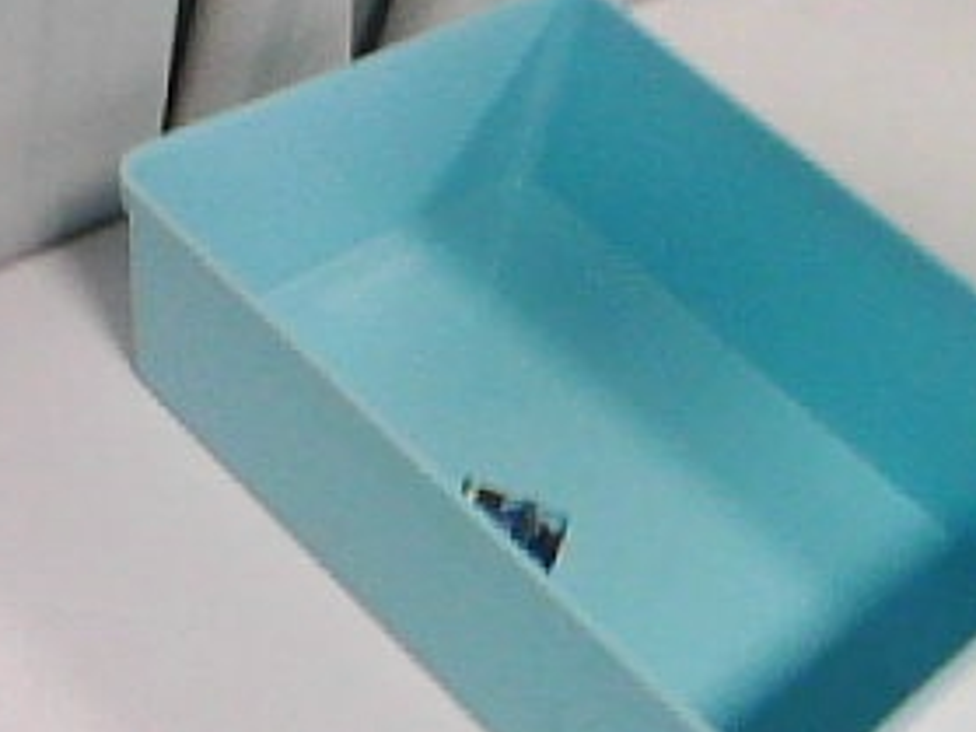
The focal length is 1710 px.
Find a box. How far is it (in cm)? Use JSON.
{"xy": [369, 453], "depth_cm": 55.4}
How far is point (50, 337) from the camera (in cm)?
65.2
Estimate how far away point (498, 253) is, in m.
0.73
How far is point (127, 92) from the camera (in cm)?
64.8
